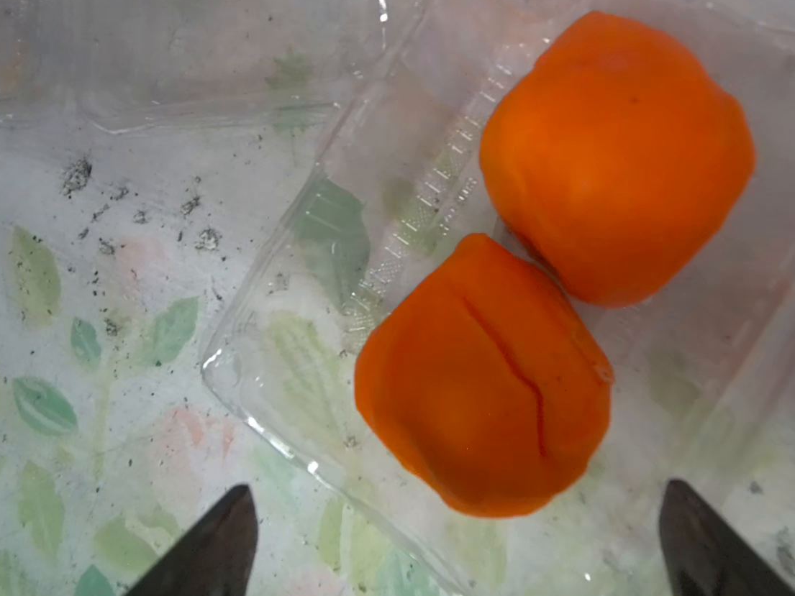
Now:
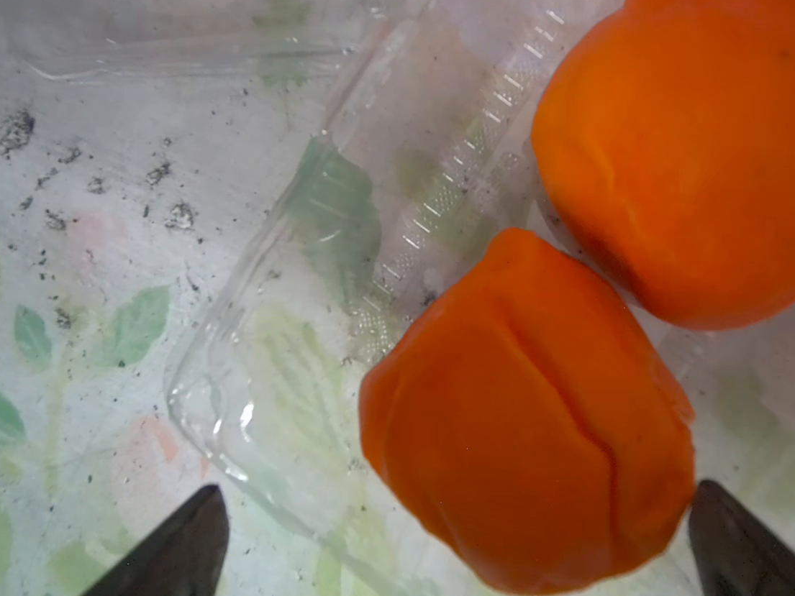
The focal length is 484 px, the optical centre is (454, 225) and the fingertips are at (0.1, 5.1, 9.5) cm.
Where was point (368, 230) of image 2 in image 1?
[358, 244]
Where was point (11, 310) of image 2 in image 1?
[68, 322]
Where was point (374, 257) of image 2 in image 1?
[364, 266]
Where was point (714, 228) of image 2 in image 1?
[600, 220]
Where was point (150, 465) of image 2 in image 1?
[180, 449]
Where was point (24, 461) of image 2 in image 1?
[76, 450]
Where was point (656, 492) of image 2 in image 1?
[577, 424]
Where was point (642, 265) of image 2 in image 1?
[552, 255]
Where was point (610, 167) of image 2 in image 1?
[523, 184]
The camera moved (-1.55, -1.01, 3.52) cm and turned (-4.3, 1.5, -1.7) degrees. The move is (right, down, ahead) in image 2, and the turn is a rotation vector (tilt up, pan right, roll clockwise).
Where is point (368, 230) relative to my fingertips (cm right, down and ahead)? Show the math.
Same point in image 1: (358, 244)
Lens distortion: small, but non-square pixels can throw off triangulation
Estimated depth ≈ 16.1 cm
Right of the camera = (x - centre x) × depth / focal length = (368 - 454) × 16.1 / 484 = -2.9 cm
Down from the camera = (y - centre y) × depth / focal length = (230 - 225) × 16.1 / 484 = 0.2 cm
From the fingertips = (right, down, depth) - fingertips = (-2.9, 0.2, 16.1) - (0.1, 5.1, 9.5) = (-3.0, -4.9, 6.6) cm
Between the fingers? no
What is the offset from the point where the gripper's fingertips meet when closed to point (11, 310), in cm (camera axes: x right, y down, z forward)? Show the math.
Same point in image 1: (68, 322)
Lens distortion: small
Without the rotation = (68, 322) rotated by (4.3, -1.5, 1.7) degrees = (49, 275)
Parallax in x = 49 - 11 = 38 px
Pixels from centre = 49 - 454 = -405 px
Depth = (focal length × move right - pixels from centre × move ahead) / parallax = (484 × (-1.55) - (-405) × 3.52) / 38 = (-750.2 - (-1425.6)) / 38 = 675.4 / 38 = 17.8 cm
Right of the camera ≈ -16.3 cm
Down from the camera ≈ 2.9 cm
From the fingertips = (right, down, depth) - fingertips = (-16.3, 2.9, 17.8) - (0.1, 5.1, 9.5) = (-16.4, -2.2, 8.3) cm
Between the fingers? no
